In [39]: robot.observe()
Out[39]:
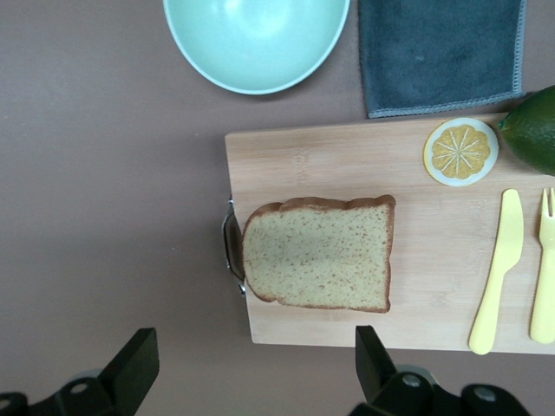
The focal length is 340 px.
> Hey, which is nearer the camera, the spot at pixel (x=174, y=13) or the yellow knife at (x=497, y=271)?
Out of the spot at pixel (x=174, y=13) and the yellow knife at (x=497, y=271), closest to the camera is the spot at pixel (x=174, y=13).
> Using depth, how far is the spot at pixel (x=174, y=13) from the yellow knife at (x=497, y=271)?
Straight-line distance, the spot at pixel (x=174, y=13) to the yellow knife at (x=497, y=271): 13.9 inches.
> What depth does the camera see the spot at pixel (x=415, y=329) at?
The scene depth at the spot at pixel (x=415, y=329) is 13.6 inches.
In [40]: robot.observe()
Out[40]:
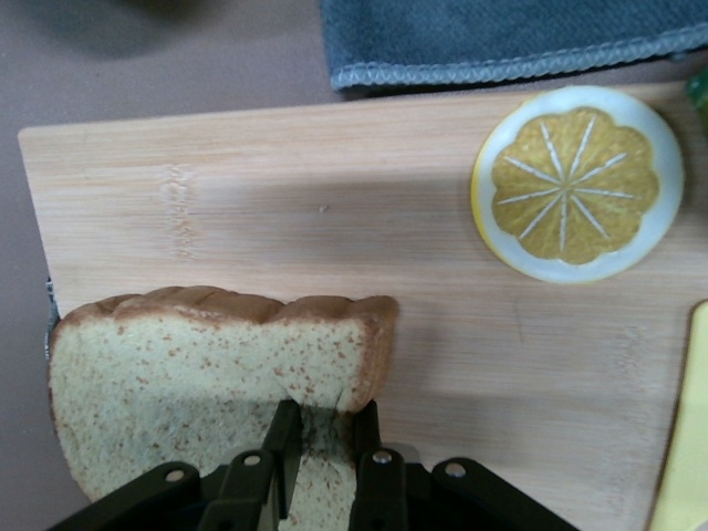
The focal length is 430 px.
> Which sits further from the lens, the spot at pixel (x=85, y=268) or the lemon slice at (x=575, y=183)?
Comparing how far the lemon slice at (x=575, y=183) and the spot at pixel (x=85, y=268) are from the camera, the farther is the spot at pixel (x=85, y=268).
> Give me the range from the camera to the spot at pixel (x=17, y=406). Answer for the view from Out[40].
The scene depth at the spot at pixel (x=17, y=406) is 8.7 inches.
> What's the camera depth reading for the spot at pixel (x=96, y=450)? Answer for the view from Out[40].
The spot at pixel (x=96, y=450) has a depth from the camera of 6.9 inches.
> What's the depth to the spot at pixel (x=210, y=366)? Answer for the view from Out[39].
The camera sees the spot at pixel (x=210, y=366) at a depth of 16.4 inches.
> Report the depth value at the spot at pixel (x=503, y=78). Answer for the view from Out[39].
The scene depth at the spot at pixel (x=503, y=78) is 10.5 inches.
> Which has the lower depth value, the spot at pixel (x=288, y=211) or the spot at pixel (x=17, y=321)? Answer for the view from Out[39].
Of the spot at pixel (x=288, y=211) and the spot at pixel (x=17, y=321), the one in front from the camera's view is the spot at pixel (x=288, y=211).
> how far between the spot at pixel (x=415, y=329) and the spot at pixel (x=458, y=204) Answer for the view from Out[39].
The 3D distance between the spot at pixel (x=415, y=329) and the spot at pixel (x=458, y=204) comes to 5.5 inches.
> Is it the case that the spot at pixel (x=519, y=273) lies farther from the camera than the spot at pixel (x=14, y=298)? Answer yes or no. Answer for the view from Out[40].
no
